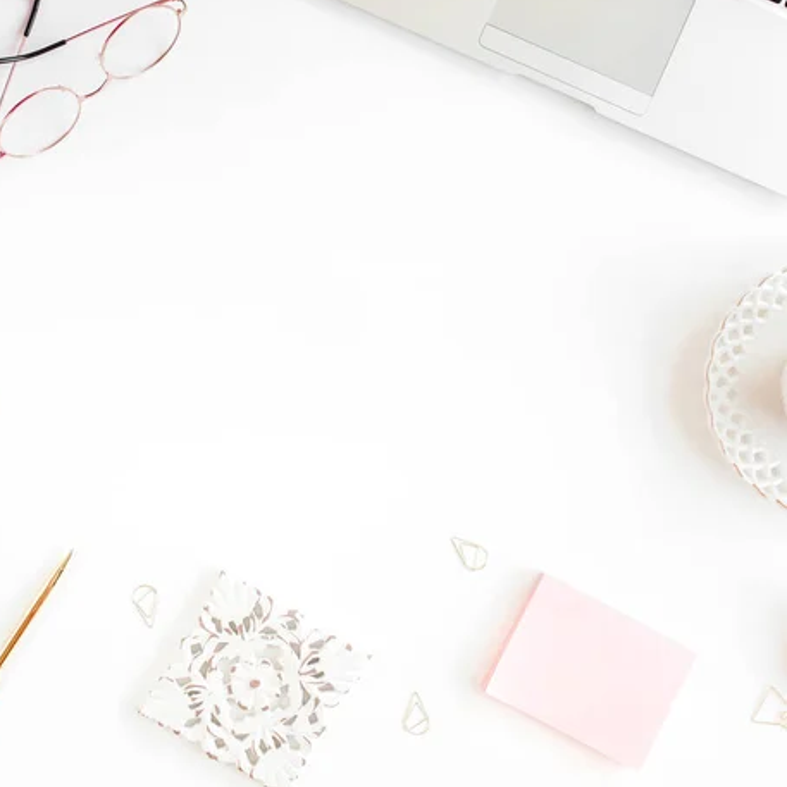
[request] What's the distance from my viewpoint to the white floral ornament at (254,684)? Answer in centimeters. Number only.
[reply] 97.0
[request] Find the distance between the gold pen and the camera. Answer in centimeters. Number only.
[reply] 96.9
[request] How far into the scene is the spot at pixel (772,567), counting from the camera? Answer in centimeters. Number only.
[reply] 97.2
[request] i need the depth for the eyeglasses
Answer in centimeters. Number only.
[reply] 96.4
